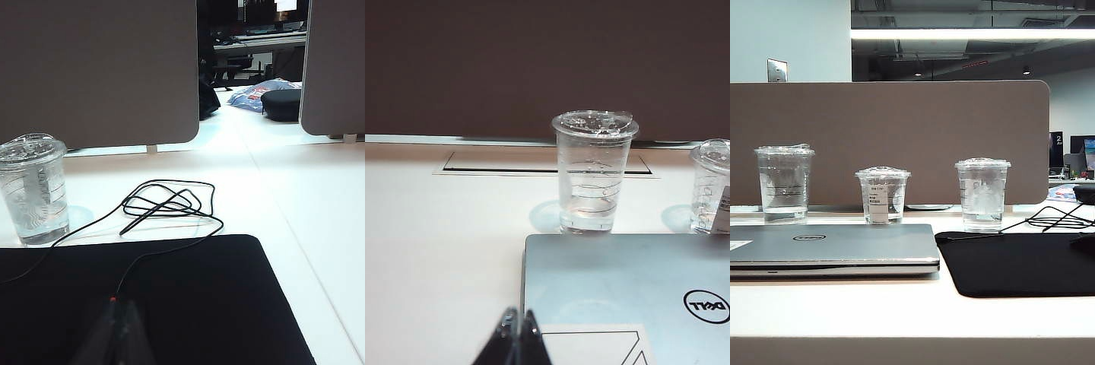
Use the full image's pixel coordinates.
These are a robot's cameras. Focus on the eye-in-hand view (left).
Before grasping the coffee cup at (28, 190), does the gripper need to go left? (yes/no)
yes

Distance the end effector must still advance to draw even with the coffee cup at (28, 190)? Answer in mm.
approximately 271 millimetres

